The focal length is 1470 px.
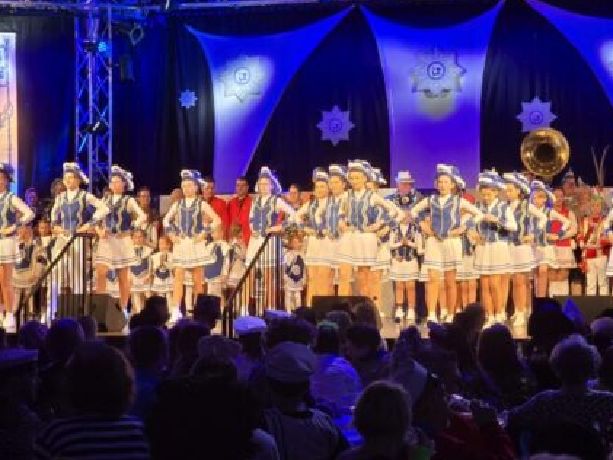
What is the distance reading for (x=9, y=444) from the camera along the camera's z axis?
5.40m

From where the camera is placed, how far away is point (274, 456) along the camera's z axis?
17.4ft

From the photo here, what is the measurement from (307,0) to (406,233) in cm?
565

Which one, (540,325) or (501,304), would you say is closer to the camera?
(540,325)

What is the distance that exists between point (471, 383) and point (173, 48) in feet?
58.4

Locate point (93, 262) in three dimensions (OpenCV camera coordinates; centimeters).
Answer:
(-289, 44, 2018)

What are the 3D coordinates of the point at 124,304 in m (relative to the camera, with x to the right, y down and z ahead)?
(-2.51, 1.03, 20.45)

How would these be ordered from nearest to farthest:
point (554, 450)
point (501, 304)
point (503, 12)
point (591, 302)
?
point (554, 450) < point (591, 302) < point (501, 304) < point (503, 12)

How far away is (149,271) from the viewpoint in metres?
21.7

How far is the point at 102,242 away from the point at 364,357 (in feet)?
41.9

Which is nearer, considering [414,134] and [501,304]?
[501,304]

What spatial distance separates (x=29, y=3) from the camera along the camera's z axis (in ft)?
75.5

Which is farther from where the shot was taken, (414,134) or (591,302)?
(414,134)

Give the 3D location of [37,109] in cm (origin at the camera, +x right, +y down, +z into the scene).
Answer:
(-440, -197, 2425)

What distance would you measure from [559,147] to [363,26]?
4039 millimetres

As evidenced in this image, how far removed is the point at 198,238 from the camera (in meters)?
21.0

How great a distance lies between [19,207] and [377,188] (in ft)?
16.4

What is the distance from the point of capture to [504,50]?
23.4m

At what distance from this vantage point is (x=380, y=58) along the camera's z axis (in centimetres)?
2388

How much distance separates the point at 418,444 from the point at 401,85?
18.7m

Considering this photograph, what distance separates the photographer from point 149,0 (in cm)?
2439

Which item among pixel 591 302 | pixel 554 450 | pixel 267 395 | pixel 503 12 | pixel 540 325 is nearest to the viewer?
pixel 554 450

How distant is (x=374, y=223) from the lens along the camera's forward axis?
19.6m
